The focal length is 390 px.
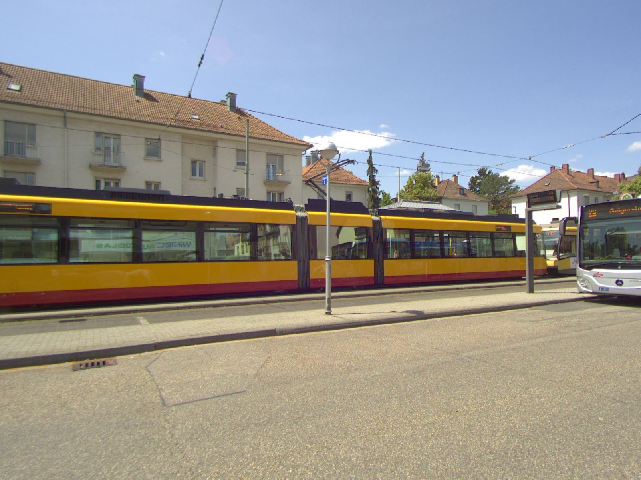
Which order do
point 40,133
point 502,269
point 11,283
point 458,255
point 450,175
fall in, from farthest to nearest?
point 450,175, point 40,133, point 502,269, point 458,255, point 11,283

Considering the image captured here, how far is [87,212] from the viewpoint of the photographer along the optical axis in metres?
10.9

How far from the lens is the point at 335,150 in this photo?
358 inches

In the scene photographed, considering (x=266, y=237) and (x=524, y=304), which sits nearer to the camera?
(x=524, y=304)

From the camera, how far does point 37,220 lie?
40.8ft

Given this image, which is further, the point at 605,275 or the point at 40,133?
the point at 40,133

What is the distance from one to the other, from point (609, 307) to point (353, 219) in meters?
8.52

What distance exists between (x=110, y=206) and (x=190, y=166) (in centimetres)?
1937

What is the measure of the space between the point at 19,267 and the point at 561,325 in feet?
41.4

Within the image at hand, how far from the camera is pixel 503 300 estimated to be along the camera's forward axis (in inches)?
409

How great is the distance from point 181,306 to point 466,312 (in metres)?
7.20

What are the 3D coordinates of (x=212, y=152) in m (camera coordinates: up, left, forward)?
(6.45, 8.25, 30.31)

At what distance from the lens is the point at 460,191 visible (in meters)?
74.1

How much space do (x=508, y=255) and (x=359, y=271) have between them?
31.2 ft

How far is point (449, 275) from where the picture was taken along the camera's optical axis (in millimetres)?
18038

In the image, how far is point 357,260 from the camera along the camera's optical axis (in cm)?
1545

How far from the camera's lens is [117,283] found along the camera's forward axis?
11.2 metres

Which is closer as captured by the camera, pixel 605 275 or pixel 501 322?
pixel 501 322

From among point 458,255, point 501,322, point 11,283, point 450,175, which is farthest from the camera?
point 450,175

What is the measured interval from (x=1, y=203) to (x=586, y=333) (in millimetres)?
13312

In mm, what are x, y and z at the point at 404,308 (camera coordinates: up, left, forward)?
(-1480, -1901, 8837)

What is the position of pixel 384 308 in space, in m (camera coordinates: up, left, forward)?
(-1.48, -1.45, 8.87)

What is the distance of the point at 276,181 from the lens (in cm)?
3234
